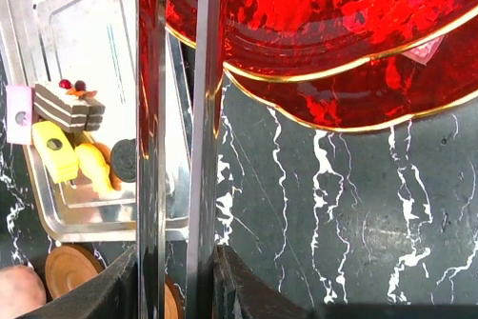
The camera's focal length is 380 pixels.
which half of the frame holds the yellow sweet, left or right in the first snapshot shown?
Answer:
left
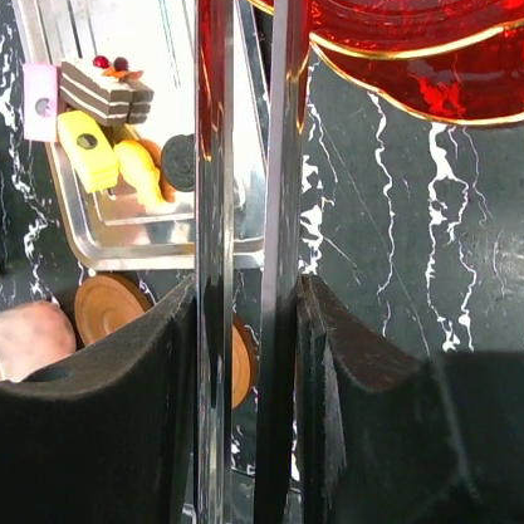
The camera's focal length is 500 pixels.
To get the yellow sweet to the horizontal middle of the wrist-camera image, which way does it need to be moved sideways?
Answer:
right
